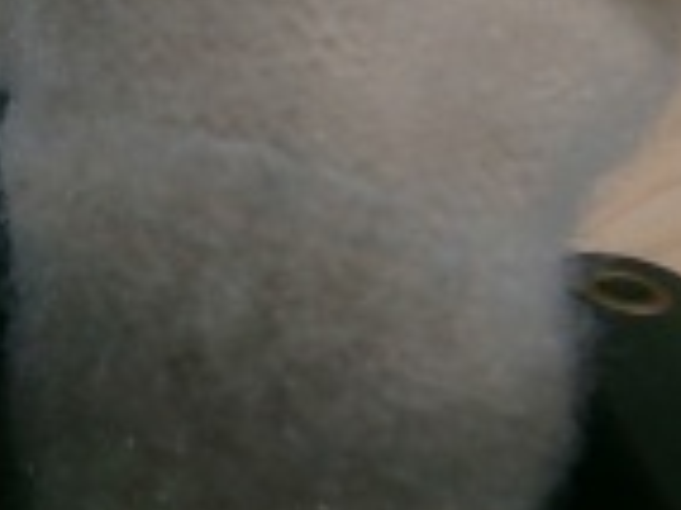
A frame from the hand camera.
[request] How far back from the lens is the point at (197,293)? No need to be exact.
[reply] approx. 68 mm
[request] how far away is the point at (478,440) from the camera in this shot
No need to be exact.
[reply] approx. 72 mm
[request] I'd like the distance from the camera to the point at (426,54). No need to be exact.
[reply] approx. 71 mm
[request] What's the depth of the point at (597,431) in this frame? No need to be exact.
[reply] approx. 75 mm
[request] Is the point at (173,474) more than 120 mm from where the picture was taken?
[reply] no
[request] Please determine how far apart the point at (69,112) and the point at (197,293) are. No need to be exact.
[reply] approx. 16 mm
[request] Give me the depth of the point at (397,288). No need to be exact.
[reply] approx. 69 mm
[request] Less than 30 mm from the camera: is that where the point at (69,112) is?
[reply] no
